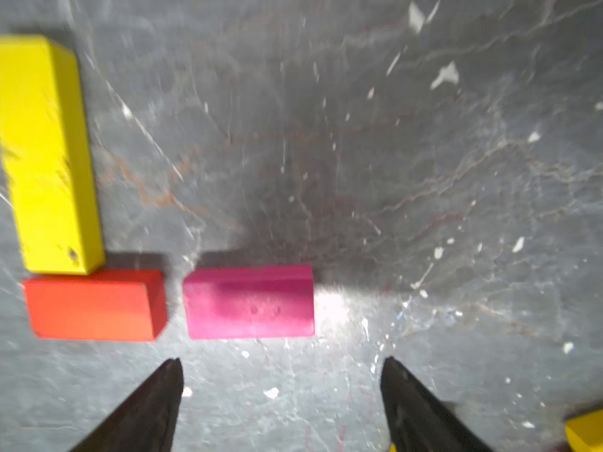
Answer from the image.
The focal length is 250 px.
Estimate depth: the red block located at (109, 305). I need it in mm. It's about 115 mm away.
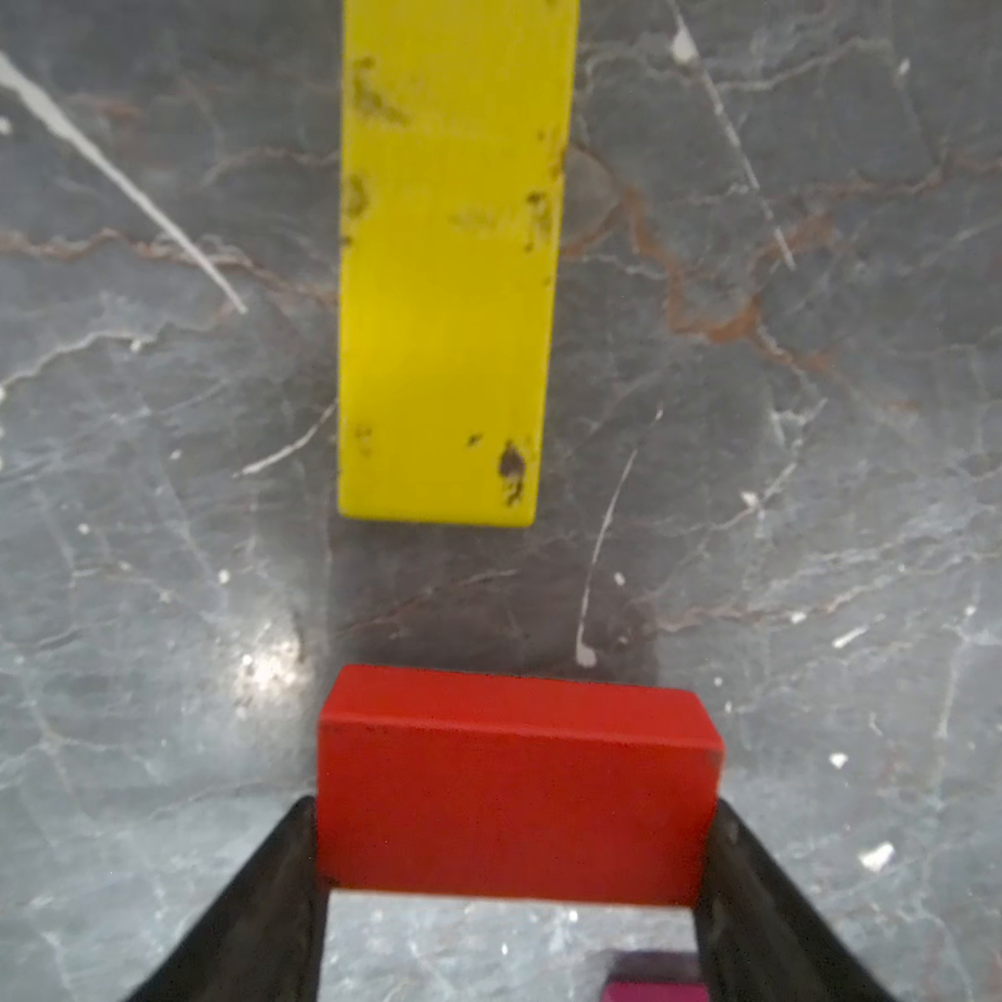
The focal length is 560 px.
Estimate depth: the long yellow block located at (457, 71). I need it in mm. It's about 68 mm away.
